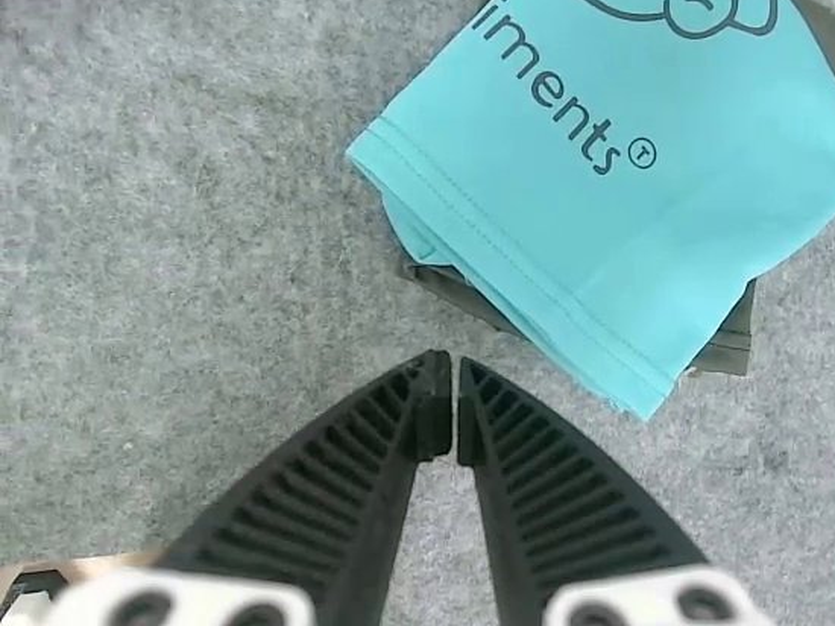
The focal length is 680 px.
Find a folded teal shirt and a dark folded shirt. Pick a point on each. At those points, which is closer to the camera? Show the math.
Folded teal shirt: pixel (639, 108), depth: about 25.6 cm
Dark folded shirt: pixel (734, 341), depth: about 28.8 cm
Depths: 25.6 < 28.8
Answer: folded teal shirt
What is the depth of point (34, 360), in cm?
25.1
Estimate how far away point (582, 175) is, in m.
0.25
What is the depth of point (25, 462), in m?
0.26
